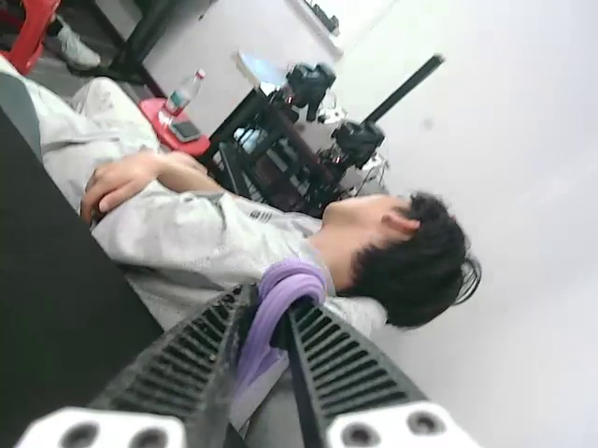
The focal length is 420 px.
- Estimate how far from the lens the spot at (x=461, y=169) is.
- About 2.21 m from the camera.
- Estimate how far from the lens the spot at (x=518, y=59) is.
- About 2.07 m from the camera.
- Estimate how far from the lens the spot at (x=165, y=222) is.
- About 0.60 m from the camera.
